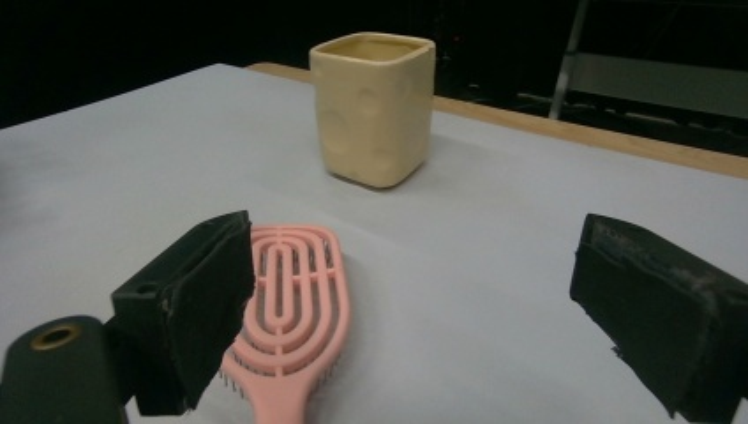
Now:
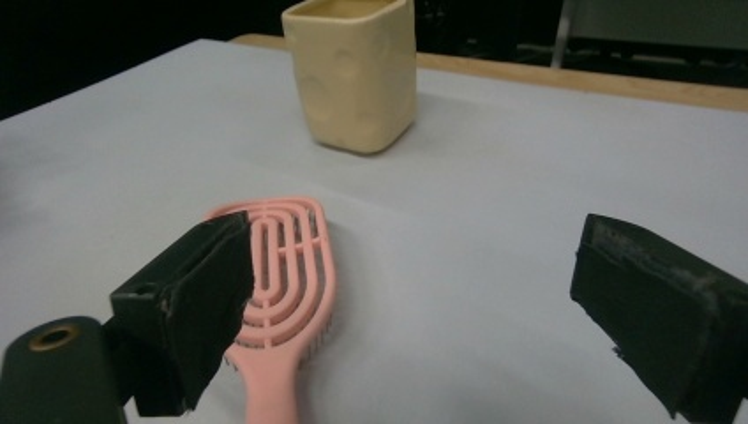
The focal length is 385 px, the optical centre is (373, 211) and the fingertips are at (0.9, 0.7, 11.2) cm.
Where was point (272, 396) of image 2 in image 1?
out of view
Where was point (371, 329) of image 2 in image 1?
[379, 364]
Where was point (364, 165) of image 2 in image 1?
[376, 199]
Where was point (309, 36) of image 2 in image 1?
[335, 73]
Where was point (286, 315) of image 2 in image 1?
[298, 344]
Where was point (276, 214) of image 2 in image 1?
[290, 241]
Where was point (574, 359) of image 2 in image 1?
[571, 402]
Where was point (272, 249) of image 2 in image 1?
[287, 277]
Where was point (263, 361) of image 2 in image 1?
[274, 389]
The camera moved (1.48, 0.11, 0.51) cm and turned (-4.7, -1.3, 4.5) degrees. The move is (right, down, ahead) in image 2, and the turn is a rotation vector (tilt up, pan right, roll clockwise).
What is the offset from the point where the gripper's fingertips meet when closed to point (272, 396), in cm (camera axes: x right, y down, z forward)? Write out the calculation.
Same point in image 1: out of view, so can't triangulate
Depth by eye ≈ 15.9 cm
Right of the camera = (x − centre x) × depth / focal length = (272 − 373) × 15.9 / 385 = -4.2 cm
Down from the camera = (y − centre y) × depth / focal length = (396 − 211) × 15.9 / 385 = 7.6 cm
Offset = (right, down, depth) − fingertips = (-4.2, 7.6, 15.9) − (0.9, 0.7, 11.2) = (-5.1, 6.9, 4.7) cm
If I closed now, would that point be between the fingertips? no
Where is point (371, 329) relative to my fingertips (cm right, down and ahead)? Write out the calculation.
Same point in image 1: (379, 364)
Lens distortion: small
Corrected for the turn = (379, 364) rotated by (4.7, 1.3, -4.5) degrees = (398, 327)
Disparity in x = 398 − 371 = 27 px
Pixels from centre = 398 − 373 = 25 px
Depth = (focal length × move right − pixels from centre × move ahead) / disparity = (385 × 1.48 − 25 × 0.51) / 27 = (569.8 − 12.75) / 27 = 557.05 / 27 = 20.6 cm
Right of the camera = (x − centre x) × depth / focal length = (371 − 373) × 20.6 / 385 = -0.1 cm
Down from the camera = (y − centre y) × depth / focal length = (329 − 211) × 20.6 / 385 = 6.3 cm
Offset = (right, down, depth) − fingertips = (-0.1, 6.3, 20.6) − (0.9, 0.7, 11.2) = (-1.0, 5.6, 9.4) cm
If I closed now, would that point be between the fingertips? no
